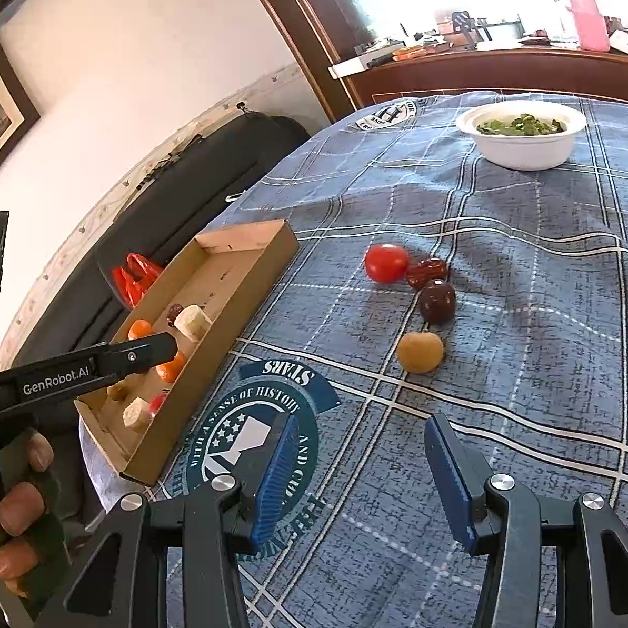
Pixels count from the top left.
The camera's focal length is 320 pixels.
(1) Which has the lower depth value, the shallow cardboard box or the red tomato at 386,263?
Solution: The red tomato
(2) Tell me if the red tomato at 386,263 would slide into a 1 centimetre opening without touching the sides. Return a boolean.
Solution: False
(3) I want to know how far the white bowl is from the camera. Give it in centimetres. A rough figure will do. Say it as you would aloud.
Solution: Twenty-four centimetres
